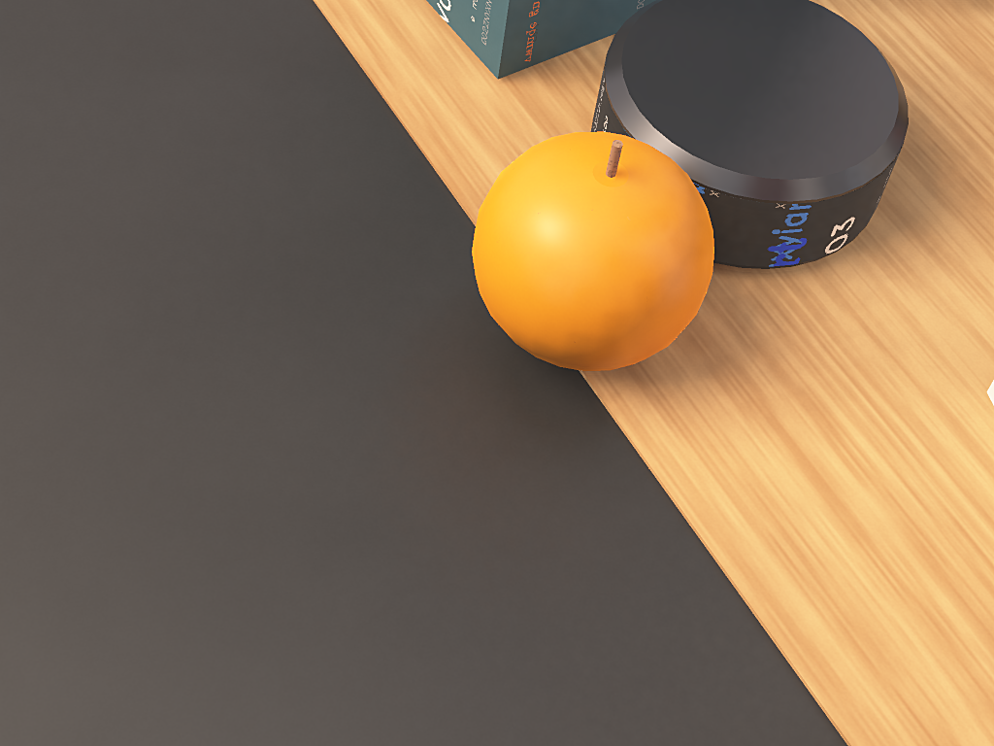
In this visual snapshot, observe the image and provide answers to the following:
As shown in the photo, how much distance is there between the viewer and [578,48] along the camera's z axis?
20.12 inches

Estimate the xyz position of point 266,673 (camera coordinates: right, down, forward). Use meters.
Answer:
(-0.052, 0.067, 0.377)

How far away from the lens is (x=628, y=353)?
0.411 metres

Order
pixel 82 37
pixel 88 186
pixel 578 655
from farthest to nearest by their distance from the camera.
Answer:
1. pixel 82 37
2. pixel 88 186
3. pixel 578 655

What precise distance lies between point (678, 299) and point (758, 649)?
8.5cm

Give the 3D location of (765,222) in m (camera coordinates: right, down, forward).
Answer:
(0.071, -0.040, 0.445)

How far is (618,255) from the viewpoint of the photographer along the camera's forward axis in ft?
1.298

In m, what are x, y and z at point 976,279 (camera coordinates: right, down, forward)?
(0.134, -0.026, 0.472)

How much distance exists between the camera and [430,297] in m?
0.448

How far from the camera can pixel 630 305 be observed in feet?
1.310

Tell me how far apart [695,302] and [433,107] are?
0.389 feet

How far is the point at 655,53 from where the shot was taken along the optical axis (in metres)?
0.462

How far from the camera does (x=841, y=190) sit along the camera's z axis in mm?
442

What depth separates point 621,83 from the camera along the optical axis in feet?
1.491

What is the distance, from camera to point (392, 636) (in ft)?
1.266

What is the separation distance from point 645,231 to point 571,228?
18 millimetres

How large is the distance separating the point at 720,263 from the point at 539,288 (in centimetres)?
7.9

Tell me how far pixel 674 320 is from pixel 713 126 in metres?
0.066

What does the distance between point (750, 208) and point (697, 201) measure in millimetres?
33

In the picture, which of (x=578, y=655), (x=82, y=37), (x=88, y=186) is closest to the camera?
(x=578, y=655)

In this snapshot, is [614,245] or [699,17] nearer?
[614,245]

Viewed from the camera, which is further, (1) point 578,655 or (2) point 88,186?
(2) point 88,186
